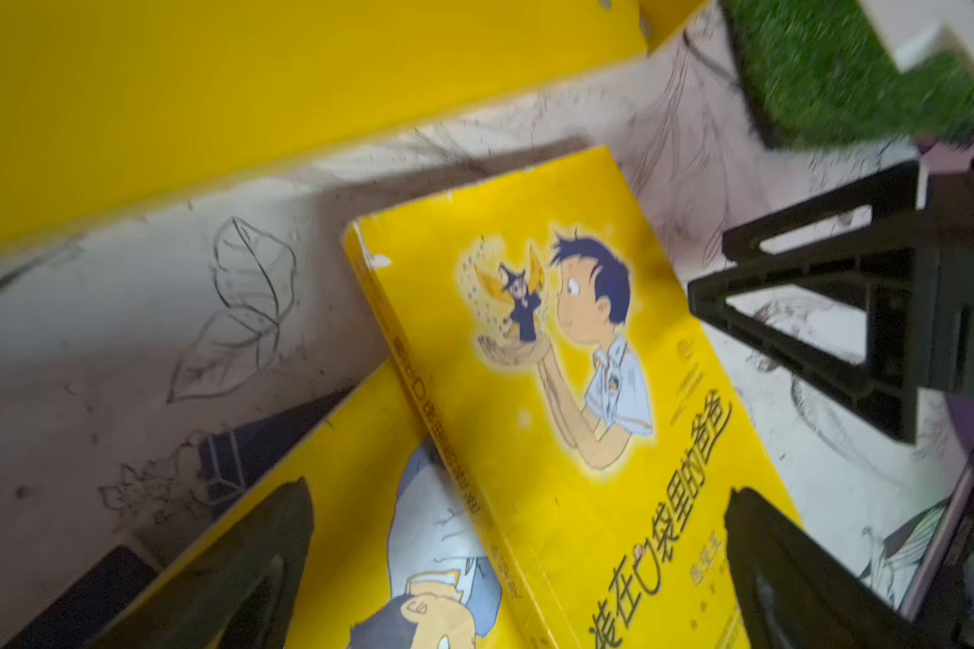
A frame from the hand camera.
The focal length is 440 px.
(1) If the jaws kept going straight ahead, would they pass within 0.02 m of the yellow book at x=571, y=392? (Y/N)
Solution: N.
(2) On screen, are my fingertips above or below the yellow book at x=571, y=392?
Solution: Below.
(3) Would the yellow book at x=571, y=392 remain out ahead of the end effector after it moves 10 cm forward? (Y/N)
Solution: N.
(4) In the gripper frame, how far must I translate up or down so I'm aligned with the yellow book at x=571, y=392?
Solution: Down by 0.031 m.
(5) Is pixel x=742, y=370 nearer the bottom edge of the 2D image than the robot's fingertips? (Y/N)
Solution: N.
